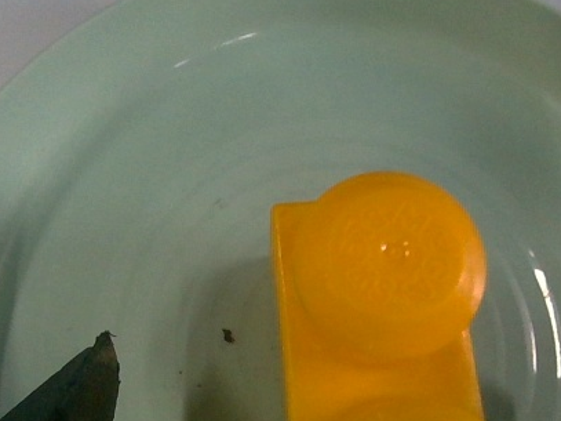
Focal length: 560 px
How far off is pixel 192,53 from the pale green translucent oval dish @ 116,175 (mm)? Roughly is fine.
~35 millimetres.
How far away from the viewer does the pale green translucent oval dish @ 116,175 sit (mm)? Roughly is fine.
~131 millimetres.
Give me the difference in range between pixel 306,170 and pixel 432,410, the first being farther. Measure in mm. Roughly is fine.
~64 millimetres.
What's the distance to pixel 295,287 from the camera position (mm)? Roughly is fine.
~80 millimetres.
